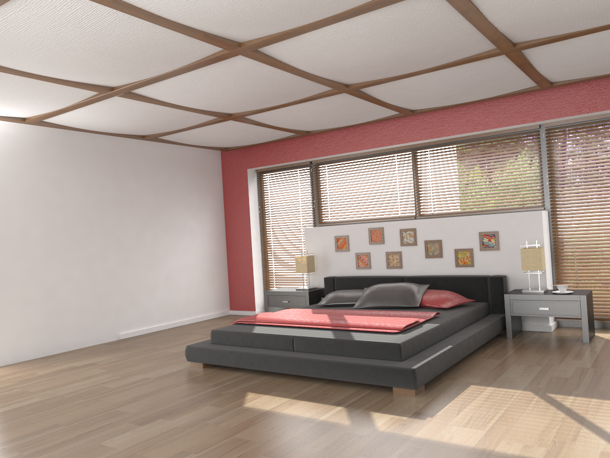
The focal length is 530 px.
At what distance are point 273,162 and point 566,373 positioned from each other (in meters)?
4.65

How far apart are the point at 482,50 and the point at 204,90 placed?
2192 mm

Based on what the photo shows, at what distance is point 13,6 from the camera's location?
8.96 ft

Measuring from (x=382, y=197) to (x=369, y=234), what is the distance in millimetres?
544

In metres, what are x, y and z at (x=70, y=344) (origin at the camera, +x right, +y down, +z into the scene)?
(-2.56, 1.26, 5.78)

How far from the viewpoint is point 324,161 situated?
701 centimetres

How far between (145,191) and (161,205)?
29 centimetres

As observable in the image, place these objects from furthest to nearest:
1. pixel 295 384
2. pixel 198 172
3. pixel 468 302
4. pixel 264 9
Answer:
pixel 198 172
pixel 468 302
pixel 295 384
pixel 264 9

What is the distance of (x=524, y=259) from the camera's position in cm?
506

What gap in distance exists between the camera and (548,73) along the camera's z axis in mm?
4541

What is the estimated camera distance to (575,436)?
8.74 feet

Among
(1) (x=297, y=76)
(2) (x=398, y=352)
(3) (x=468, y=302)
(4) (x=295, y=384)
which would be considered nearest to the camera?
(2) (x=398, y=352)

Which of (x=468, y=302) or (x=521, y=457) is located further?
(x=468, y=302)

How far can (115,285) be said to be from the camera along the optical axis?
20.6ft

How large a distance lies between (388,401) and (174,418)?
1.35 m

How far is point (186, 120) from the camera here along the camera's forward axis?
17.9 ft

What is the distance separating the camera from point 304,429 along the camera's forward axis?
118 inches

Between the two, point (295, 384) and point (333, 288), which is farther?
point (333, 288)

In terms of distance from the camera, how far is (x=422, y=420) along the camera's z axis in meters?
3.02

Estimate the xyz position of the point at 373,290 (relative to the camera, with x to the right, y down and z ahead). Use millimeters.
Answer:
(718, 637, 5511)

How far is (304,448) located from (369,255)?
12.5 ft

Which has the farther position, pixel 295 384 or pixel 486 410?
pixel 295 384

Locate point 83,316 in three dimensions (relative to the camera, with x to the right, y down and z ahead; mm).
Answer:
(-2481, 985, 5922)
